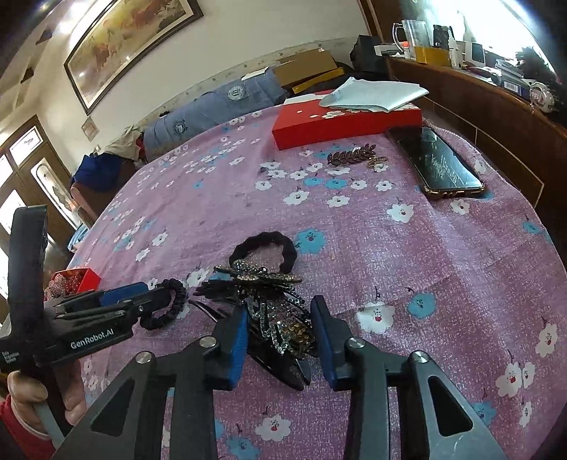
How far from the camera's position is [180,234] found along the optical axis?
25.8cm

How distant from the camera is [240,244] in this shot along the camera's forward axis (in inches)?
7.70

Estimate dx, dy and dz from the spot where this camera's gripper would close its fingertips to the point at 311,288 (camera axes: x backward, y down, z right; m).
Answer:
(-0.023, -0.005, 0.021)

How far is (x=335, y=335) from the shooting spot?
0.082 metres

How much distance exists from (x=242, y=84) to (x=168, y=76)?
32.83 inches

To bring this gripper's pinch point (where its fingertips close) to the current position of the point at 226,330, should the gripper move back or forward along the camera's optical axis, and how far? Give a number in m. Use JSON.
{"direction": "back", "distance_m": 0.043}

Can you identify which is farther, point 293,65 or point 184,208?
point 293,65

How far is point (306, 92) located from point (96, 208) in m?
1.831

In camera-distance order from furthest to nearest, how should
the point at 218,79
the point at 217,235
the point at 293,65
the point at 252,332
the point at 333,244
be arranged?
the point at 218,79 > the point at 293,65 > the point at 217,235 > the point at 333,244 > the point at 252,332

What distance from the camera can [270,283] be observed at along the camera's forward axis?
11.8 centimetres

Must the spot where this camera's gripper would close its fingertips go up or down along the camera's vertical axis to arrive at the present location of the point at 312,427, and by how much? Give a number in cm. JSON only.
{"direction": "down", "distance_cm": 6.8}

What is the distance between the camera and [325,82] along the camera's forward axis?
890mm

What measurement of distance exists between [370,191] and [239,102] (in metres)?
1.504

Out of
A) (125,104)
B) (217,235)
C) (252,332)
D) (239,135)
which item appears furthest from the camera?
(125,104)

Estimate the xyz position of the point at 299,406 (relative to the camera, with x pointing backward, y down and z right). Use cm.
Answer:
(-10.1, 9.5, 1.1)

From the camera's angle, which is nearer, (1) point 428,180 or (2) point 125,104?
(1) point 428,180

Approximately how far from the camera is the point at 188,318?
0.551ft

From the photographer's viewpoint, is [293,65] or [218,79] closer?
[293,65]

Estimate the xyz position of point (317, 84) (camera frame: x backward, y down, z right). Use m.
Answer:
(-0.909, -0.841, 0.199)

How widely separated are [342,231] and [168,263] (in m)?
0.191

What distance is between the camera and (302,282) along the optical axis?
0.515ft

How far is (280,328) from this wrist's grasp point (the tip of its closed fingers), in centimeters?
2.8

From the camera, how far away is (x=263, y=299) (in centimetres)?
11.4

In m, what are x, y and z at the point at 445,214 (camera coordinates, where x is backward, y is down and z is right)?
(-0.151, -0.027, 0.147)

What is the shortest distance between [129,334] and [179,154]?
0.561m

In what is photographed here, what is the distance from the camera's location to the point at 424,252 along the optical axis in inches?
5.31

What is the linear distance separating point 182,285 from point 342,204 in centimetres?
17.1
